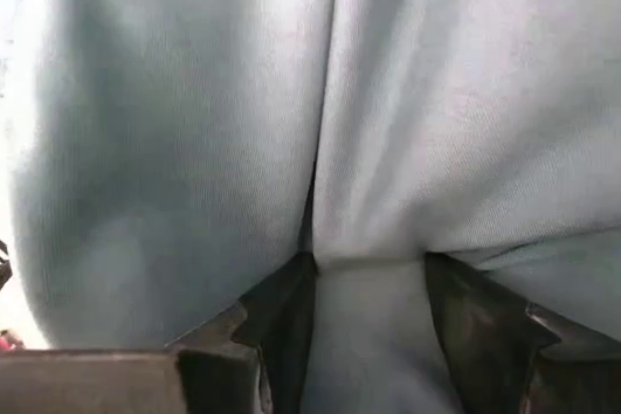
- The garment at (470, 123): lateral and vertical shift needed to align the TCP? (Unit: centimetres) Answer in a sentence.
- The planar move that aligns the end effector with the garment at (470, 123) is 2.2 centimetres to the right and 4.3 centimetres up.
